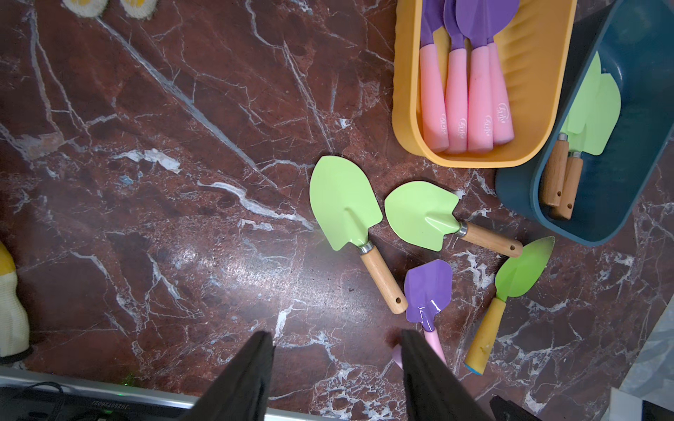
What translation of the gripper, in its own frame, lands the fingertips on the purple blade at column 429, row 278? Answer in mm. Right: 120mm, down: 122mm and forward: 170mm.
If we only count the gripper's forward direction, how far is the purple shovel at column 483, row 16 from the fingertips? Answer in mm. About 241mm.
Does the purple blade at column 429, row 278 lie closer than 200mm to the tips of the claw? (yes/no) No.
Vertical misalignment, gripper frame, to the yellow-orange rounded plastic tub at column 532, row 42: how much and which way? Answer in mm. Up: 123mm.
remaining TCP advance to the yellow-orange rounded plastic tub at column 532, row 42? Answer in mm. About 236mm.
